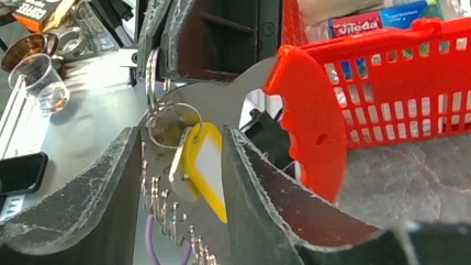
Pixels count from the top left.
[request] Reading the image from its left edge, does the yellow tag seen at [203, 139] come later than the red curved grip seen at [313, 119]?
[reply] No.
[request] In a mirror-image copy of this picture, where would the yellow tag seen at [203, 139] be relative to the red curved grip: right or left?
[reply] Right.
